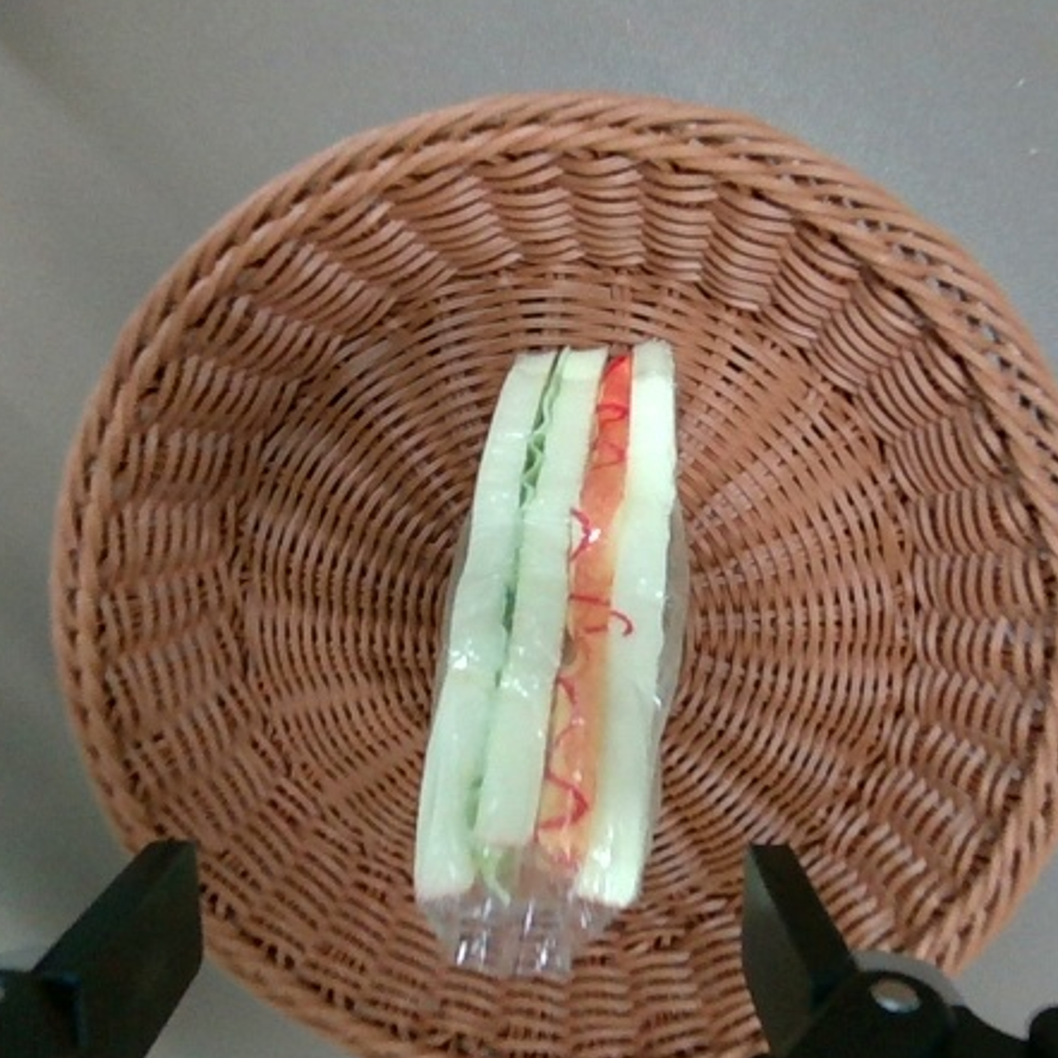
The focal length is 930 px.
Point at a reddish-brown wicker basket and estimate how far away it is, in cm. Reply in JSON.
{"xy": [254, 501], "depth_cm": 30.0}
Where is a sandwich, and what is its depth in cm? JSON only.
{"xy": [556, 618], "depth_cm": 21.1}
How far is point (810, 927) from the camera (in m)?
0.119
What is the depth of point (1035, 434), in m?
0.230
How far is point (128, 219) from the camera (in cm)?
29.4
